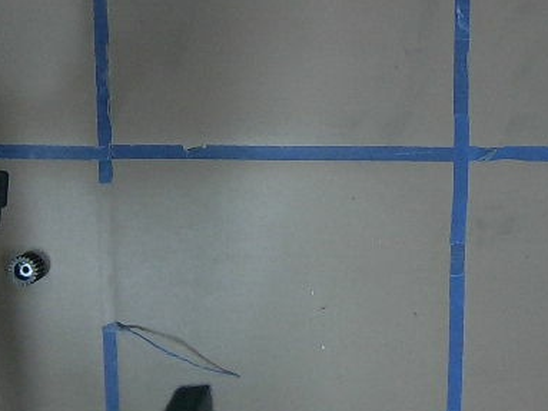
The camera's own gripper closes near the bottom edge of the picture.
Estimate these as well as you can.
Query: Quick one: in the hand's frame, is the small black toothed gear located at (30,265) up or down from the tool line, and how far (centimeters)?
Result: down: 5.2
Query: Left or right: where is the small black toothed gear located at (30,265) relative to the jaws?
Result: left
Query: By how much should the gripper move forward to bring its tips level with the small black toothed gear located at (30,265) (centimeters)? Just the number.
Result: 30.2
